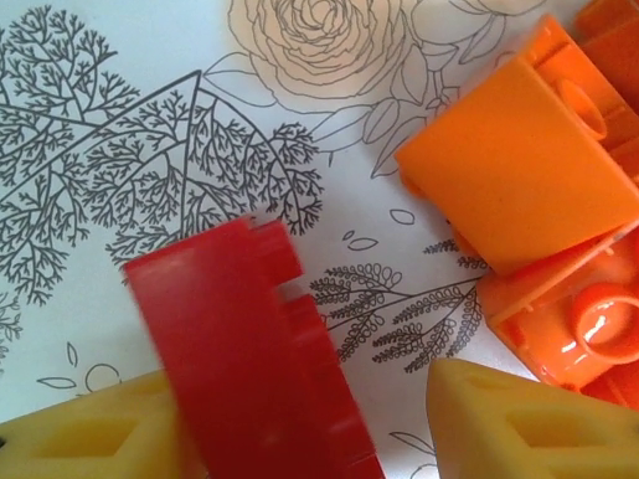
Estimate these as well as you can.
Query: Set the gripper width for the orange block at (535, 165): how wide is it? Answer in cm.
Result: Around 3.7 centimetres.
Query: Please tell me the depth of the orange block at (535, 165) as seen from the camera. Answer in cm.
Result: Around 7.6 centimetres.
